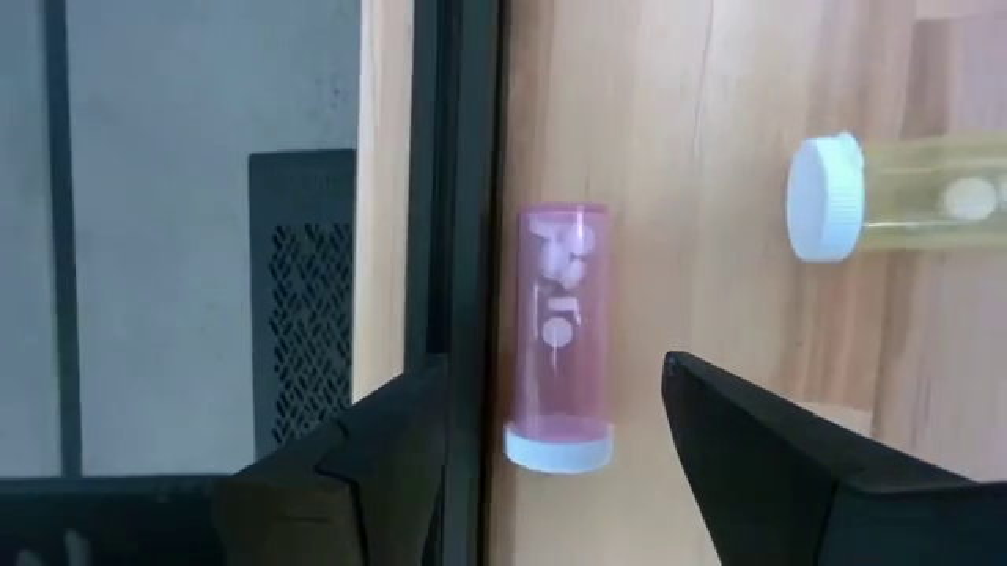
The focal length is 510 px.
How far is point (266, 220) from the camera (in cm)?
48.1
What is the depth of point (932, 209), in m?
0.12
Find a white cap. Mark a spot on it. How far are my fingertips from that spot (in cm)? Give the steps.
Where the fingertips would meet: at (555, 377), depth ≈ 11.0 cm
White cap: at (826, 191), depth ≈ 10.2 cm
Ahead = object depth − fingertip depth = 10.2 − 11.0 = -0.8 cm
Right of the fingertips ≈ 5.4 cm
Down from the fingertips ≈ -3.9 cm
Distance = √(ahead² + right² + down²) = √((-0.8)² + 5.4² + (-3.9)²) = 6.7 cm
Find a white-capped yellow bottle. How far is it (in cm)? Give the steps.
Pixel: (903, 195)
Opposite edges: (896, 143), (896, 249)
Size in pixels = 249 − 143 = 106 px
Real size ≈ 2.5 cm
Depth = focal length × real size / size in pixels = 510 × 2.5 / 106 = 12.0 cm
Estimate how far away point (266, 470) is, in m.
0.06
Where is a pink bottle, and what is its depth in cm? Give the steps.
Pixel: (557, 434)
Opposite edges: (559, 205), (559, 472)
Size in pixels = 472 − 205 = 267 px
Real size ≈ 6.9 cm
Depth = focal length × real size / size in pixels = 510 × 6.9 / 267 = 13.2 cm
